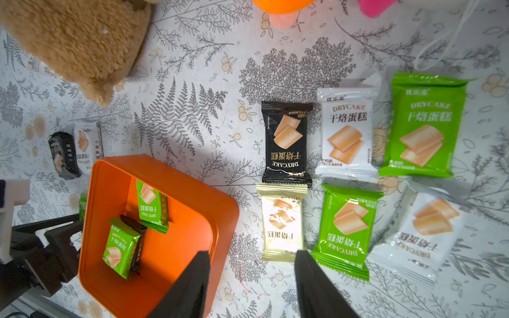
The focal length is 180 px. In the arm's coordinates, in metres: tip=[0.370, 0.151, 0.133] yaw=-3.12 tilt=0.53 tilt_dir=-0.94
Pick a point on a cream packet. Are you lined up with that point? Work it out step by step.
Cream packet: pixel (281, 223)
Where the gripper would land: (282, 207)
Offset right in the picture ≈ -0.001 m
Offset up in the picture ≈ -0.017 m
Picture right, in the arm's axes = (cos(yaw), sin(yaw)) = (cos(-3.12), sin(-3.12)) = (-1.000, -0.022)
Picture up, in the arm's axes = (-sin(yaw), cos(yaw)) = (0.022, -1.000)
Move = offset right × picture right + offset up × picture up = -0.001 × (-1.000, -0.022) + (-0.017) × (0.022, -1.000) = (0.001, 0.017) m
Target = tip + move = (0.370, 0.151) + (0.001, 0.017) = (0.371, 0.168) m
Distance to move = √(0.001² + 0.017²) = 0.017 m
Lined up (within 0.02 m)? 0.017 < 0.02, so yes
